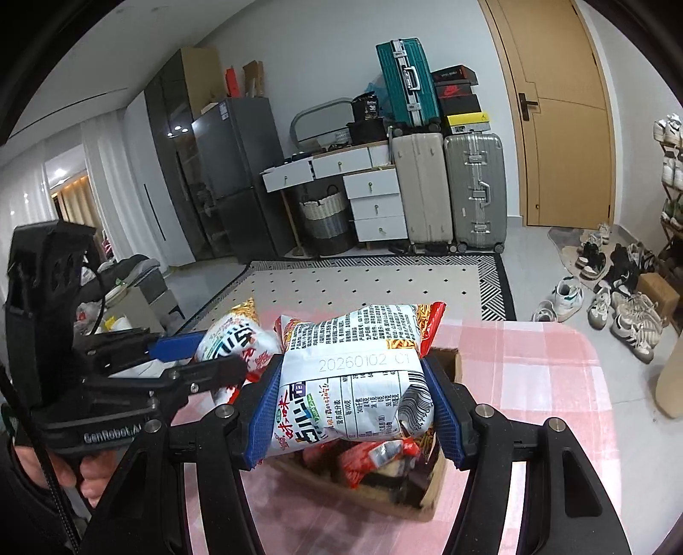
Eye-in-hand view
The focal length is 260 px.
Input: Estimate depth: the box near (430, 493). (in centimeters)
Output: 15.9 cm
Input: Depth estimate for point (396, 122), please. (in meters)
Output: 1.599 m
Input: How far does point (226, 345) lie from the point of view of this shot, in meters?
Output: 0.154 m
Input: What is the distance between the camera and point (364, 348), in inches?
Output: 4.5 in
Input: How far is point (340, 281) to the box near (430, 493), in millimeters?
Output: 1797 mm
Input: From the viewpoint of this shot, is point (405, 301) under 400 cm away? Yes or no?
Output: yes
